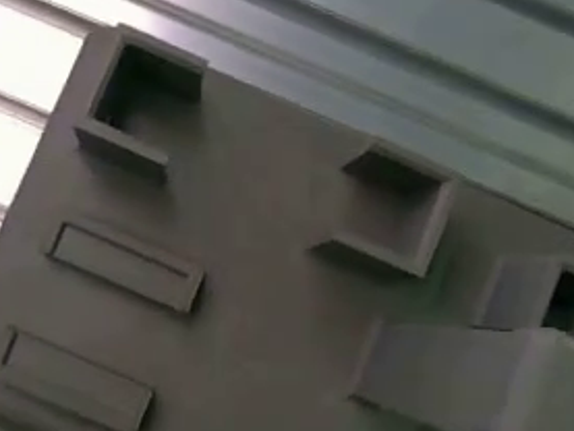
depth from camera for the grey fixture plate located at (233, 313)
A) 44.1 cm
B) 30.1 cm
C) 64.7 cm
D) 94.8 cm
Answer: B)
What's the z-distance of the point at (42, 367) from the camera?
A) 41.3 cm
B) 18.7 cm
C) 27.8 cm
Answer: C)
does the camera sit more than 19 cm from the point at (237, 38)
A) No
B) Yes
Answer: B)
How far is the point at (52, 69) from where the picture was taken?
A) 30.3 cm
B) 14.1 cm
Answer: A)
